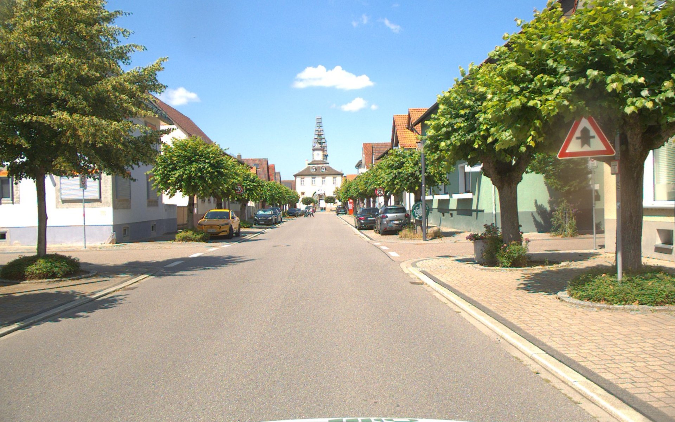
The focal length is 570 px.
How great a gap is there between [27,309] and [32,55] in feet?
19.8

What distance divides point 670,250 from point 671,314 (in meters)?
6.27

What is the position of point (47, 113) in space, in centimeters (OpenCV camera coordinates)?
(-666, -203, 1281)

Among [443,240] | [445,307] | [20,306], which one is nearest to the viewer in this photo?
[445,307]

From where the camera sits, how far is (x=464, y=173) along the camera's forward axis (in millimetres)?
32676

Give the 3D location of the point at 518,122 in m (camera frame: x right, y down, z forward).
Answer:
(2.70, -1.25, 8.74)

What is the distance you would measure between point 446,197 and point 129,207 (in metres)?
18.5

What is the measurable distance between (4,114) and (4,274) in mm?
4606

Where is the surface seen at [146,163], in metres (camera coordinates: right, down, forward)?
(-5.00, -1.07, 14.43)

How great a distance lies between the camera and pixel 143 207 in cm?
3188

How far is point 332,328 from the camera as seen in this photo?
288 inches

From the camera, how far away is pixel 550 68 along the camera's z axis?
8.18 m

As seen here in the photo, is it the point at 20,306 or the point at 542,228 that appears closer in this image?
the point at 20,306

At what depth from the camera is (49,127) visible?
12935mm

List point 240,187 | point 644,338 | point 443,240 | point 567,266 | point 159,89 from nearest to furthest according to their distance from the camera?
point 644,338, point 567,266, point 159,89, point 443,240, point 240,187

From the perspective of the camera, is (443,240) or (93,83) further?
(443,240)

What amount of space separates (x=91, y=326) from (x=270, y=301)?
2709 millimetres

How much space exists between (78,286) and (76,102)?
12.5 ft

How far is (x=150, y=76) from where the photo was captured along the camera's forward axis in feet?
46.3

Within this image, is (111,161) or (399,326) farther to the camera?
(111,161)

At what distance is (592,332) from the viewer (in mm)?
6833

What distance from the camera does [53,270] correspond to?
43.8ft

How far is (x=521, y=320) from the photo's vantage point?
771 centimetres
